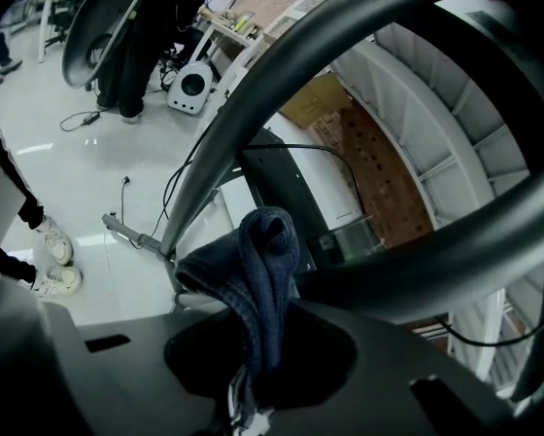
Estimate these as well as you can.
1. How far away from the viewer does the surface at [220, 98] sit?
roughly 1.498 m
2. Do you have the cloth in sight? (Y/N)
Y
